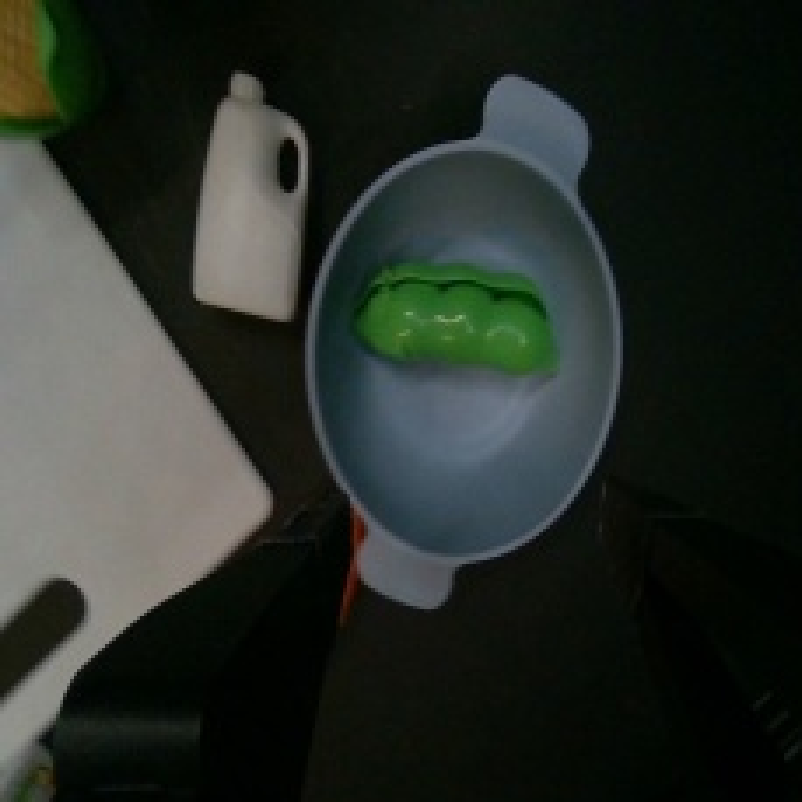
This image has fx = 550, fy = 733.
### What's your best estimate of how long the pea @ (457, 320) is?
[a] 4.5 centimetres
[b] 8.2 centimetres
[b] 8.2 centimetres

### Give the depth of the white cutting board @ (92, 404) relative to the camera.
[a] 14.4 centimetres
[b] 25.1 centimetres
[b] 25.1 centimetres

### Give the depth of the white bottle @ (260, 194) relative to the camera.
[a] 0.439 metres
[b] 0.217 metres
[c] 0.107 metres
[b] 0.217 metres

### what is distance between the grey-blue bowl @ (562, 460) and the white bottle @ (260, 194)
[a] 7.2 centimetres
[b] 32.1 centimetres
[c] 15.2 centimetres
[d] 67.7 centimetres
[c] 15.2 centimetres

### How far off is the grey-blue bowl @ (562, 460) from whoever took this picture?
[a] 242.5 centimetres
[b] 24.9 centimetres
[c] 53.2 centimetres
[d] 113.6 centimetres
[b] 24.9 centimetres

